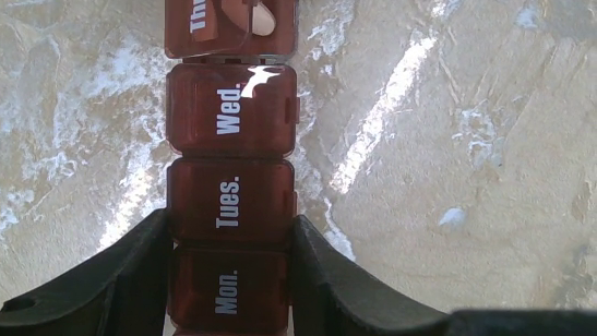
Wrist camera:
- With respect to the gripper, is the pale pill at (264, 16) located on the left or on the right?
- right
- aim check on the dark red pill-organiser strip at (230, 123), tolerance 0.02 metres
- no
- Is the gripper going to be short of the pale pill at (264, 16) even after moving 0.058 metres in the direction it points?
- no
